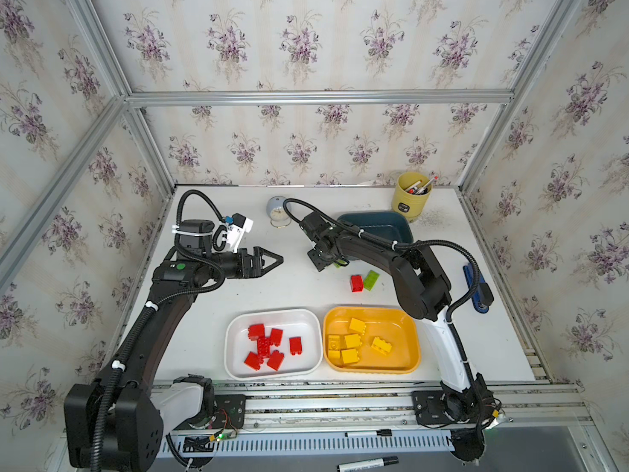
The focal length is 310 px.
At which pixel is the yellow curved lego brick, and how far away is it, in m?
(333, 342), 0.851 m
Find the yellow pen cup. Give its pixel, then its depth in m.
(413, 191), 1.082 m
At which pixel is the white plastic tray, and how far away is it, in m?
(258, 344), 0.814 m
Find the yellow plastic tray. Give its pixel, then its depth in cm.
(357, 340), 82.9 cm
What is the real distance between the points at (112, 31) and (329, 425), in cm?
119.7
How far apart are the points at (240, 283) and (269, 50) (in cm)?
71.4
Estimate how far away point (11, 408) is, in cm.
60.1
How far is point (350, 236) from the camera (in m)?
0.715
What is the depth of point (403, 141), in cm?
115.0
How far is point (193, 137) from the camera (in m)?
1.142
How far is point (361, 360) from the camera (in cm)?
81.0
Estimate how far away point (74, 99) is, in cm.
78.4
